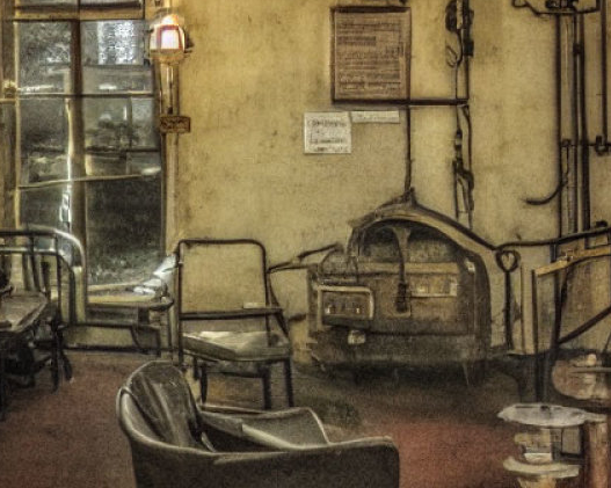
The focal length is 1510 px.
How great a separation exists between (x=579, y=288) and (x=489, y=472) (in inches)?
78.8

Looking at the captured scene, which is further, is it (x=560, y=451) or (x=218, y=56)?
(x=218, y=56)

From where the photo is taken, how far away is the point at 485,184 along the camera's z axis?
8430 mm

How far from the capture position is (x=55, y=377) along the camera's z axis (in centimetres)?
827

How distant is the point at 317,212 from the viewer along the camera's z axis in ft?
28.0

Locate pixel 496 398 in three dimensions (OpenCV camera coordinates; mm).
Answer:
(1035, 834, 8094)

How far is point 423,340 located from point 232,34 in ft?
6.77

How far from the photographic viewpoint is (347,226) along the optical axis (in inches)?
336

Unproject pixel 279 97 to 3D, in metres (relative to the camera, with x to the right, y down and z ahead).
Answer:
(-0.14, -0.82, 8.53)

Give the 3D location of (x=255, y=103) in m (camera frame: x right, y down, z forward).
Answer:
(-0.28, -0.79, 8.53)

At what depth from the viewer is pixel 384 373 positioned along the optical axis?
27.5ft

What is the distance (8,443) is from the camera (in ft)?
23.9

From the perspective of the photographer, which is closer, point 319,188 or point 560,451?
point 560,451

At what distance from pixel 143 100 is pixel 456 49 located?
189cm

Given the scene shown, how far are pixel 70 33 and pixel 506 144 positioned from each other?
2.63 metres

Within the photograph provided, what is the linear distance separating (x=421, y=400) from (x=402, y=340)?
384 mm

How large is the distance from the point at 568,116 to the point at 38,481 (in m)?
3.56

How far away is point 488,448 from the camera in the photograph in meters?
7.08

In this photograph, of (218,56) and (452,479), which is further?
(218,56)

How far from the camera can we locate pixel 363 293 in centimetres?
782

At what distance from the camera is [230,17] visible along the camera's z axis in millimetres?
8497
